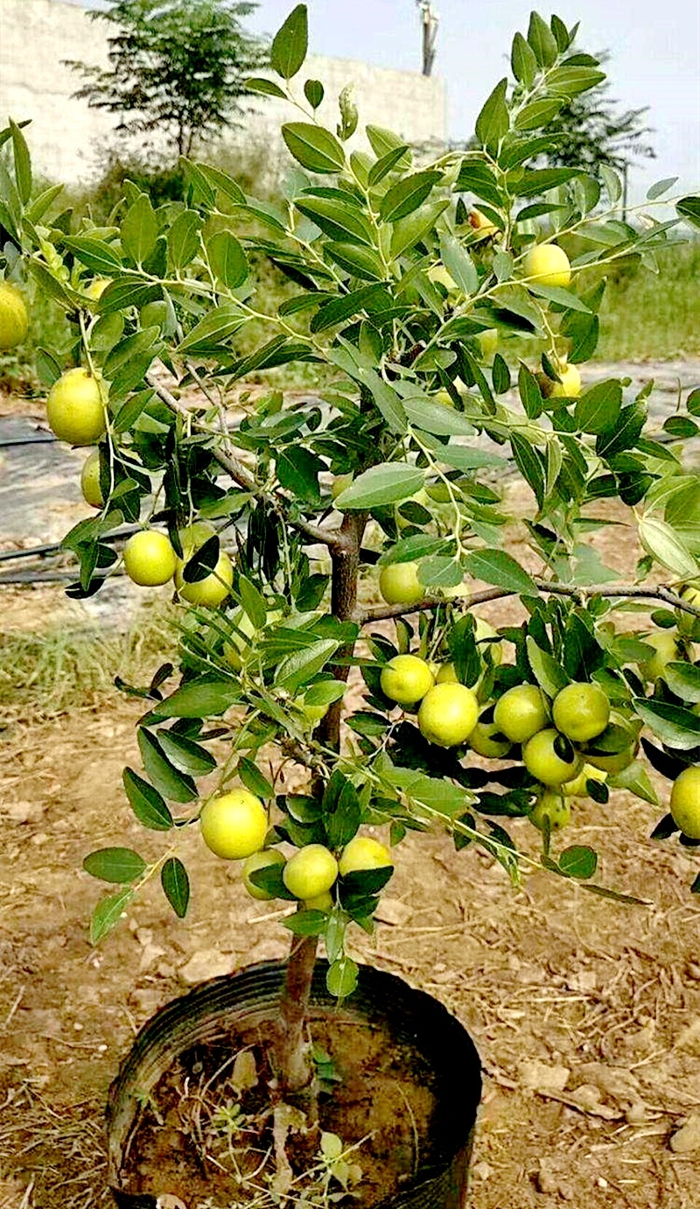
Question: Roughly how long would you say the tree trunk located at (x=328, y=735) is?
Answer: About 40.6 centimeters

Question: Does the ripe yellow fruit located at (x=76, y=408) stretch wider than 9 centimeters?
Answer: Nope

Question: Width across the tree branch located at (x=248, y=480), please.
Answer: About 0.9 centimeters

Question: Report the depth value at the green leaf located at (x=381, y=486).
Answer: About 90.3 centimeters

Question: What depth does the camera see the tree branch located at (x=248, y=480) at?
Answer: About 103.9 centimeters

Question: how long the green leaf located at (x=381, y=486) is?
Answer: About 4.8 centimeters

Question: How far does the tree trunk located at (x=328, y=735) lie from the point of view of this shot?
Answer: About 118.9 centimeters

